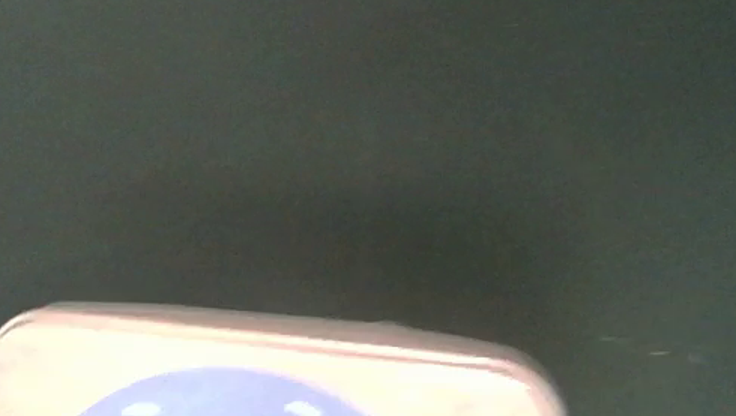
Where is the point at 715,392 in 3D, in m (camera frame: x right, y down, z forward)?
(0.114, 0.060, 0.219)

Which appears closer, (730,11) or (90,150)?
(730,11)

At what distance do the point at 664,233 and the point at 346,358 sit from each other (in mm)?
121

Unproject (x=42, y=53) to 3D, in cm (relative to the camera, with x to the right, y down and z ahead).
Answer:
(-15.4, -7.3, 30.0)

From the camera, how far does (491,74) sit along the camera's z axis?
0.814 ft

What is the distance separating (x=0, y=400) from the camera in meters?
0.204

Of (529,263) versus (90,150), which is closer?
(529,263)

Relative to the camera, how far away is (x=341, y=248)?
0.255 meters

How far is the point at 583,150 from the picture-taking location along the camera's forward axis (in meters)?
0.237

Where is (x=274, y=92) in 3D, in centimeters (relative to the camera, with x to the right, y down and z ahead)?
(-3.9, -4.9, 26.9)

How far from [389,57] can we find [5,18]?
19.6 cm

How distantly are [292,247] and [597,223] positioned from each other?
115mm

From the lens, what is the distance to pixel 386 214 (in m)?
0.252

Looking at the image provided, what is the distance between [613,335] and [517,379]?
68mm

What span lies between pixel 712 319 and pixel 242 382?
155 millimetres

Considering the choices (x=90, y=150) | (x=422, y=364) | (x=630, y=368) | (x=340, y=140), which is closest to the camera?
(x=422, y=364)

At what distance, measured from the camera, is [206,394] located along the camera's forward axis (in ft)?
0.638

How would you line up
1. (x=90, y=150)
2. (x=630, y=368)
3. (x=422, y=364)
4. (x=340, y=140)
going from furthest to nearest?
(x=90, y=150) → (x=340, y=140) → (x=630, y=368) → (x=422, y=364)

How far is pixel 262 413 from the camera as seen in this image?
191 millimetres

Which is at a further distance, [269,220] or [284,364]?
[269,220]

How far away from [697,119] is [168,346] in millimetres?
193

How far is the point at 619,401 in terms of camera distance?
225mm

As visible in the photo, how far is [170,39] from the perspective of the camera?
0.284 meters
